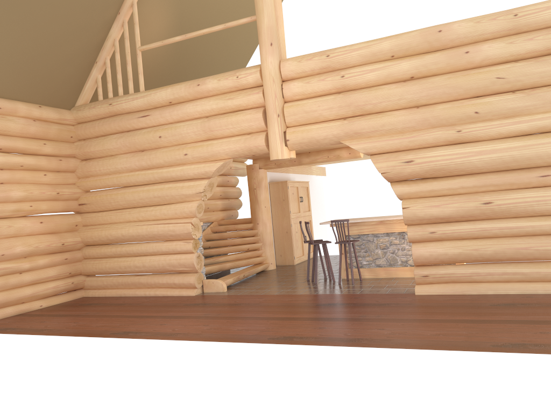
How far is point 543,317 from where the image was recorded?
6068 millimetres

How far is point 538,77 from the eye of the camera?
24.1ft

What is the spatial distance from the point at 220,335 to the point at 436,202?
4.15 metres

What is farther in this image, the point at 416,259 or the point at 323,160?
the point at 323,160

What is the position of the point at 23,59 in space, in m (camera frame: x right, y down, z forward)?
(-5.03, -2.93, 9.55)

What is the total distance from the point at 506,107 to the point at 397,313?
3673mm

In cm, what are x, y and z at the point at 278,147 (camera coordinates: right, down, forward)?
(6, -112, 902)

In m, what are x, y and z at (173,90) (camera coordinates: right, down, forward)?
(-2.15, -2.44, 10.05)

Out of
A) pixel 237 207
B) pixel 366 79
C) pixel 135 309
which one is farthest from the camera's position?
pixel 237 207

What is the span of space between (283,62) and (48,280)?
22.4 ft

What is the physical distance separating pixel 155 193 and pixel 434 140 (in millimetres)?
5841

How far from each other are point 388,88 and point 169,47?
6.82 m

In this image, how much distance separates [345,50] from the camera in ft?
28.1

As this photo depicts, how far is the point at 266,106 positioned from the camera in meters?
9.13

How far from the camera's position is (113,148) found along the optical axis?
10735mm

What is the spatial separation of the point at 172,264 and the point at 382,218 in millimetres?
4513

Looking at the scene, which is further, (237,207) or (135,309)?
(237,207)

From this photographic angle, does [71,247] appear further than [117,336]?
Yes

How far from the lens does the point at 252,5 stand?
14.4 m

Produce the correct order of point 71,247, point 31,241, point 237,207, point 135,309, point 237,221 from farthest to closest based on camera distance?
point 237,207 > point 237,221 > point 71,247 > point 31,241 > point 135,309

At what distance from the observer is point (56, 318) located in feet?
29.2

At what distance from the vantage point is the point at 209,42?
13818mm

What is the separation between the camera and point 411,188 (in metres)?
8.21
